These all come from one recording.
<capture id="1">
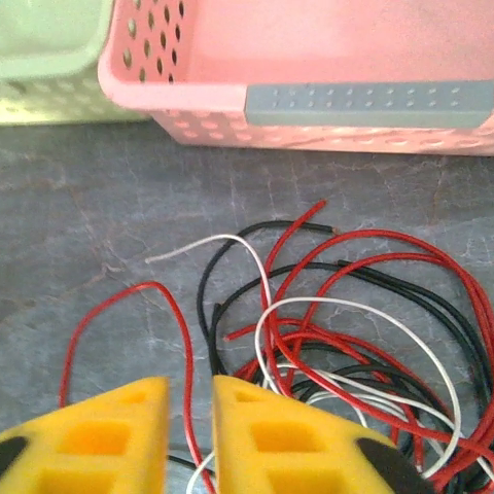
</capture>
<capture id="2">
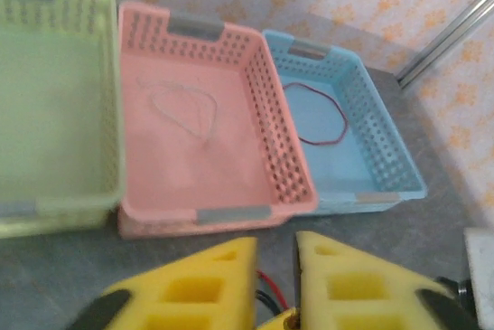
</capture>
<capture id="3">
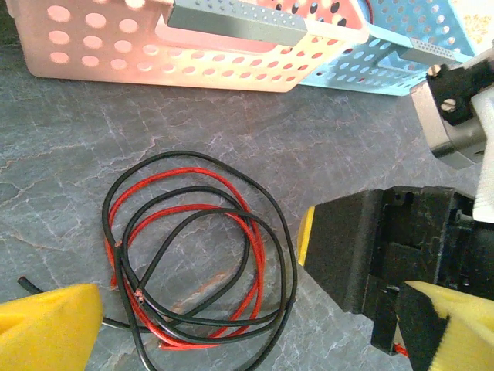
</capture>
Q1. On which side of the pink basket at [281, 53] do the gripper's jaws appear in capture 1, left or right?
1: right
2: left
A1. 2

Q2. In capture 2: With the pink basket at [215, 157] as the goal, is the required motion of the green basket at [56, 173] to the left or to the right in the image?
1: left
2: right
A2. 2

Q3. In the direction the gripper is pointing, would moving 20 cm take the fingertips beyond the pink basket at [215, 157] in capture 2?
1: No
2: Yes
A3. 1

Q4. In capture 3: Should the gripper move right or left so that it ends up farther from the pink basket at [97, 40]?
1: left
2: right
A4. 2

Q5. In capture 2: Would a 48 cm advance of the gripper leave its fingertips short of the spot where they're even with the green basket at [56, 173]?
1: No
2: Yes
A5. 1

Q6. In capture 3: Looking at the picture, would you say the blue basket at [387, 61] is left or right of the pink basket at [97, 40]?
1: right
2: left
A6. 1

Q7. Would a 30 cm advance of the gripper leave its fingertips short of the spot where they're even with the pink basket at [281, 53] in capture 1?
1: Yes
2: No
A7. 2

